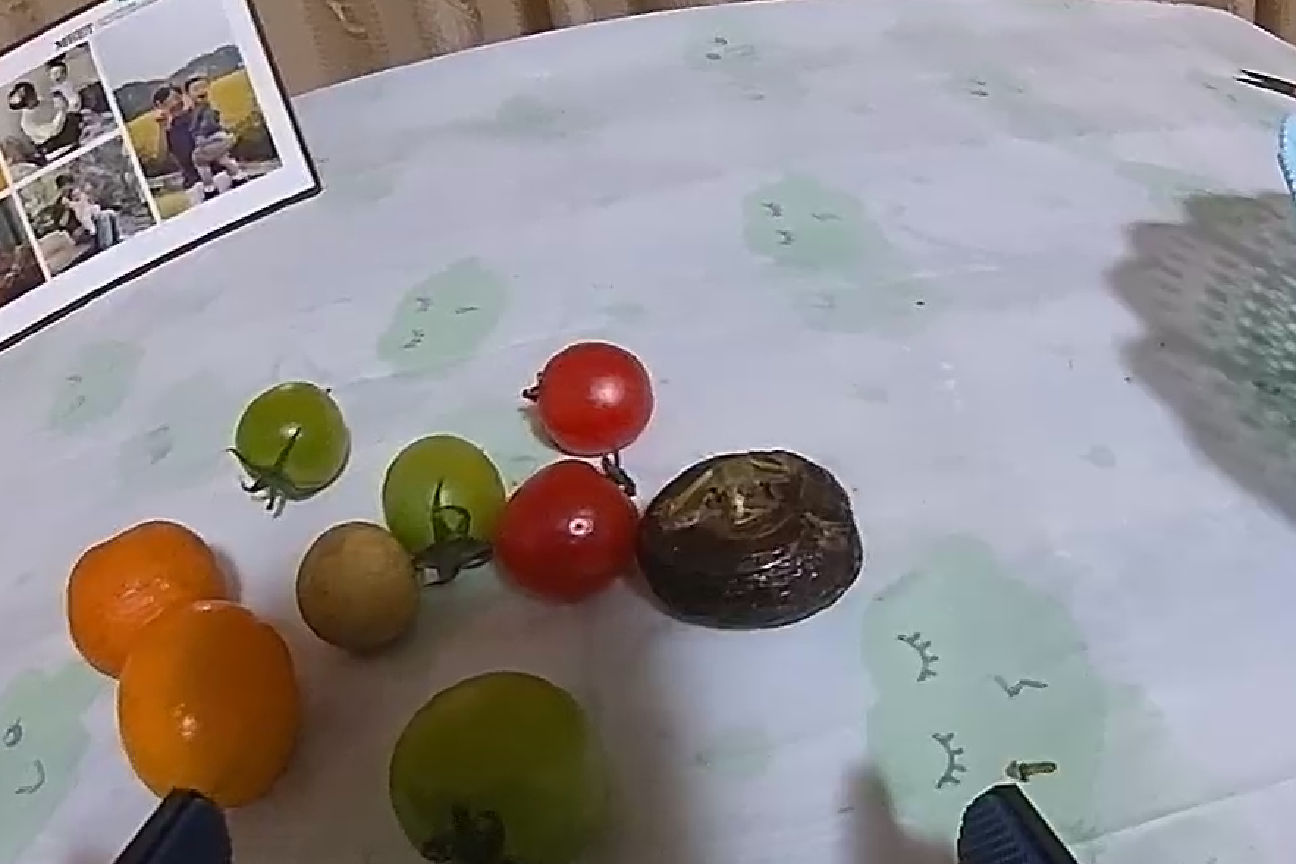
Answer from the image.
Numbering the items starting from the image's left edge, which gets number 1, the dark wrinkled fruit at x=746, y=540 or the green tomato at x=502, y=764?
the green tomato
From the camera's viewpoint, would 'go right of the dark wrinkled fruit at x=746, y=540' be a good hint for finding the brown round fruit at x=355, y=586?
no
